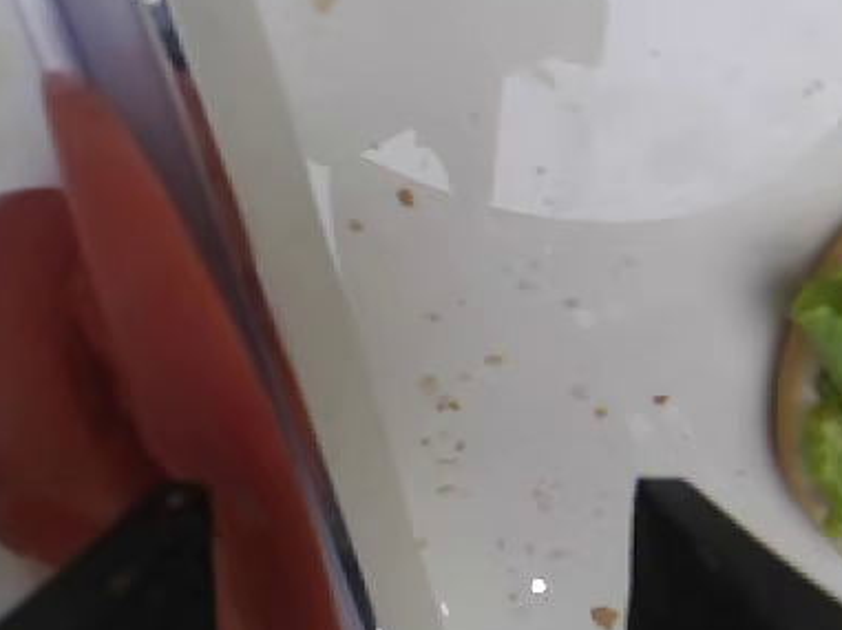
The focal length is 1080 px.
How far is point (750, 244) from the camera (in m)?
0.18
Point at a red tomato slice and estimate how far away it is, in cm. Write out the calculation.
Pixel: (175, 348)
Edges: (135, 426), (259, 378)
Size in pixels = sqrt((259 - 135)^2 + (426 - 378)^2) = 133 px
Real size ≈ 1.5 cm
Depth = focal length * real size / size in pixels = 1080 * 1.5 / 133 = 12.2 cm
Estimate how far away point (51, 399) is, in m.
0.12
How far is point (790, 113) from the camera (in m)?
0.17
